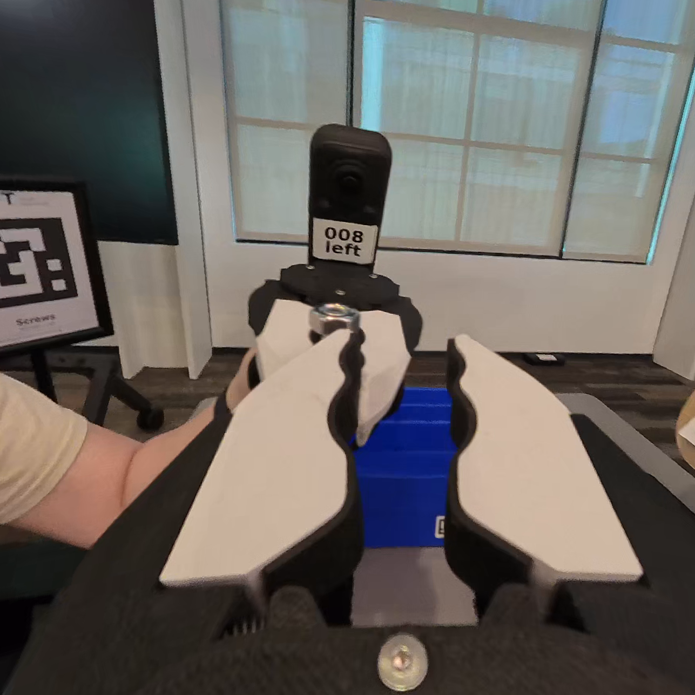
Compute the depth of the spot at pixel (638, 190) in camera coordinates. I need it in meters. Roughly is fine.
Around 2.85 m.

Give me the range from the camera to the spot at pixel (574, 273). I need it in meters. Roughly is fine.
About 2.95 m.

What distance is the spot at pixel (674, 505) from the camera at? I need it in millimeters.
66 mm from the camera.

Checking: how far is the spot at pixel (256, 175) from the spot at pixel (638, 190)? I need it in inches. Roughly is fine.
103 in

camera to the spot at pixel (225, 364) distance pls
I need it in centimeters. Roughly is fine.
The camera is 295 cm from the spot at pixel (225, 364).

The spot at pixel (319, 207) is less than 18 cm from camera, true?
no

